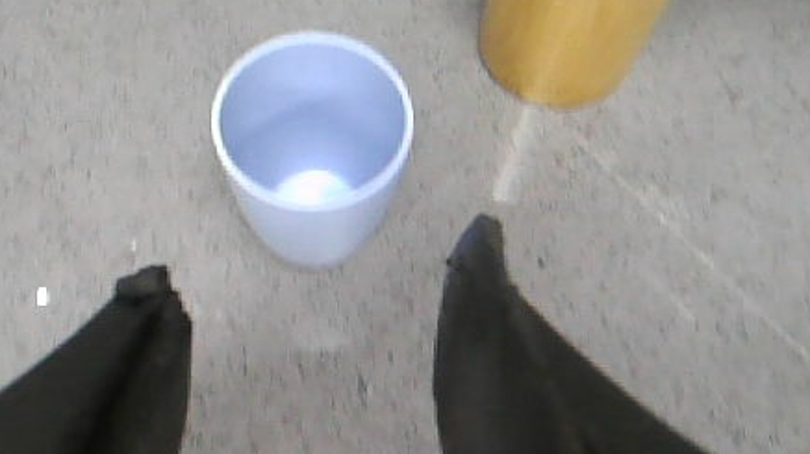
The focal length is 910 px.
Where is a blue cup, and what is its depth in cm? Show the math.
Location: (314, 117)
Opposite edges: (276, 39), (363, 242)
Apparent span = √((363 - 276)² + (242 - 39)²) = 221 px
Physical span ≈ 9.6 cm
Distance = focal length · physical span / apparent span = 910 · 9.6 / 221 = 39.5 cm
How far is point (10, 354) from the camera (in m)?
0.413
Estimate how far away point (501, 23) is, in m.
0.447
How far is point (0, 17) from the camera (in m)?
0.504
